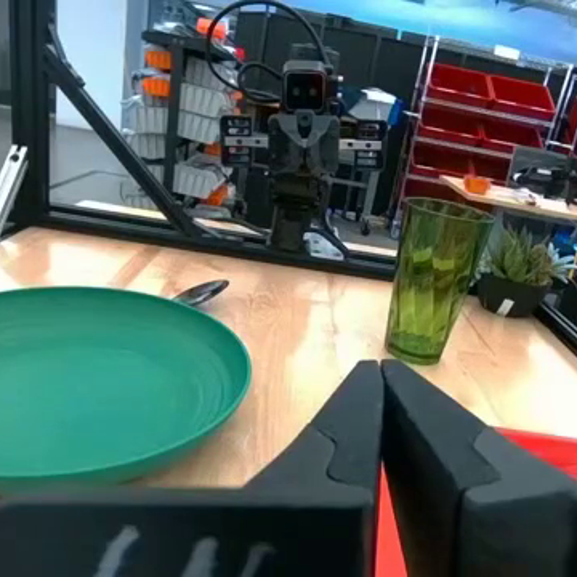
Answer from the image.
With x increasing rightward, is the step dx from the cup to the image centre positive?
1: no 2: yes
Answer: 1
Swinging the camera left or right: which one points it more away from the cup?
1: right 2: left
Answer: 2
